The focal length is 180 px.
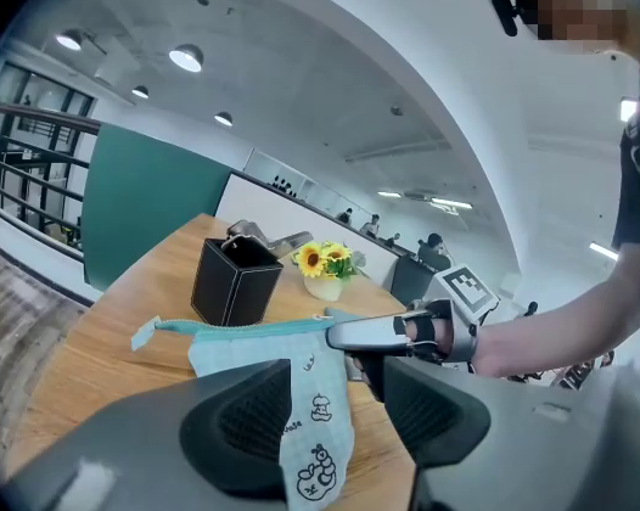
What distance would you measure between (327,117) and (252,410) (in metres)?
4.85

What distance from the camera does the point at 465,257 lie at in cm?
366.8

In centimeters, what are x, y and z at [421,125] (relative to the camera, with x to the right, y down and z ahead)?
(160.3, -219.1, 242.4)

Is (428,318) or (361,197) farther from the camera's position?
(361,197)

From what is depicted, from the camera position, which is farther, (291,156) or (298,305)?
(291,156)

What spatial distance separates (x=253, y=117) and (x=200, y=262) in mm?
5634

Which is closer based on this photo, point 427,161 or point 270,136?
point 427,161

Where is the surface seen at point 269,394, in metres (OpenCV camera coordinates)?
(-0.025, 0.064, 0.071)

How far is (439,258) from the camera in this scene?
1.18m

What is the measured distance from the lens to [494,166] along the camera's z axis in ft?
4.42

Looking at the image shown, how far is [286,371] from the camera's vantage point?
0.09 m

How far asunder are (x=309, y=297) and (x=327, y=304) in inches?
2.19

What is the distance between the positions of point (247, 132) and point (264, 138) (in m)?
0.48

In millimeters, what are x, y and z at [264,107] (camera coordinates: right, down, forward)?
(-1504, -3802, 4031)

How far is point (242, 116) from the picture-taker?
411.6cm

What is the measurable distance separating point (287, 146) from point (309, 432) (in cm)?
581.0

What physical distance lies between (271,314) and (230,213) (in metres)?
0.62

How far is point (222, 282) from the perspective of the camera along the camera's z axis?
226mm

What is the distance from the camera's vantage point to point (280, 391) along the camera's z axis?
0.08 meters

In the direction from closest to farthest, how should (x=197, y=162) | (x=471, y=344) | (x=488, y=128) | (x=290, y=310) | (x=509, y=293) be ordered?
(x=471, y=344) < (x=290, y=310) < (x=197, y=162) < (x=488, y=128) < (x=509, y=293)

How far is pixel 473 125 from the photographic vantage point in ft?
3.66

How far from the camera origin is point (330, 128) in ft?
13.43

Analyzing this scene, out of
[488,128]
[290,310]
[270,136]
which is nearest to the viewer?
[290,310]
